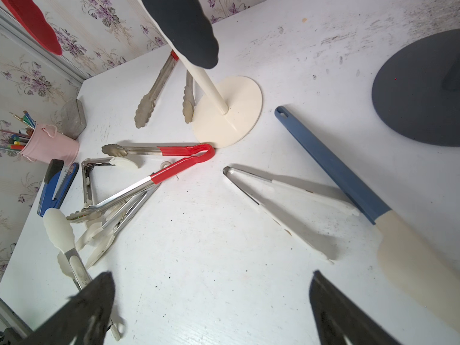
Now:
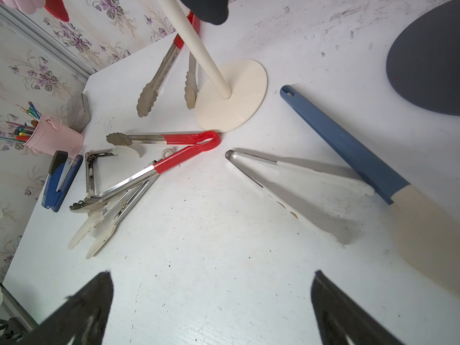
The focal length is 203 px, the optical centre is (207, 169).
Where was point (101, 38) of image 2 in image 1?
[96, 45]
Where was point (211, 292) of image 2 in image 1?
[210, 304]
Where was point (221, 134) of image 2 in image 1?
[218, 149]
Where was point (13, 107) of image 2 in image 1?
[7, 114]
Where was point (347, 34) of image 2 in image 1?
[336, 59]
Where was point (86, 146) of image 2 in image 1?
[82, 153]
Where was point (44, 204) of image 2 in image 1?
[40, 213]
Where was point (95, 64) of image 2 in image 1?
[89, 69]
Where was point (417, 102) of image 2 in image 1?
[399, 129]
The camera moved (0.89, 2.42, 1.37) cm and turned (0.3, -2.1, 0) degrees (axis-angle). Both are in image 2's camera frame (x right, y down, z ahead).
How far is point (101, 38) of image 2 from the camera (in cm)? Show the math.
Same point in image 1: (96, 45)
Lens distortion: small, but non-square pixels can throw off triangulation
Depth by eye: about 66.9 cm
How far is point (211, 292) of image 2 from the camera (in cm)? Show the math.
Same point in image 1: (210, 304)
Lens distortion: small, but non-square pixels can throw off triangulation
Depth by eye: about 25.8 cm
